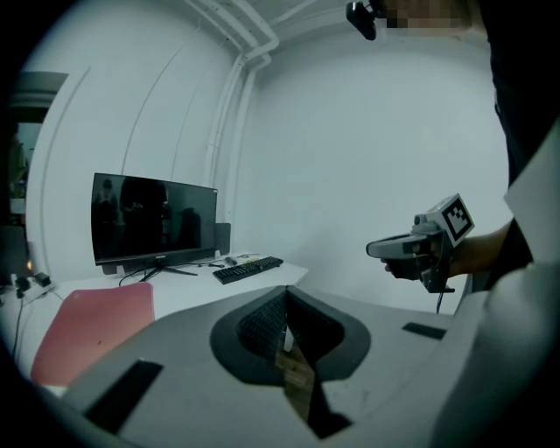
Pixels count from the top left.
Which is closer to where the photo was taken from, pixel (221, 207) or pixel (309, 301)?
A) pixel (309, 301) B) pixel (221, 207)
A

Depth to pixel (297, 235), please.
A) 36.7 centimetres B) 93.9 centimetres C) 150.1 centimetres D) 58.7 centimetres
B

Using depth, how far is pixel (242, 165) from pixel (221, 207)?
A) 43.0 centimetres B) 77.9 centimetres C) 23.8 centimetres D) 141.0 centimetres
A

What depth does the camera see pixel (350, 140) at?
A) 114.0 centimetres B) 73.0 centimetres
B

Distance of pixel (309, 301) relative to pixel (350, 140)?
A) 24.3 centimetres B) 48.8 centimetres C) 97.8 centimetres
C

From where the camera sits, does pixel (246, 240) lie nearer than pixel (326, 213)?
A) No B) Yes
A

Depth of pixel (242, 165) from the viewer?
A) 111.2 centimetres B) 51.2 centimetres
A

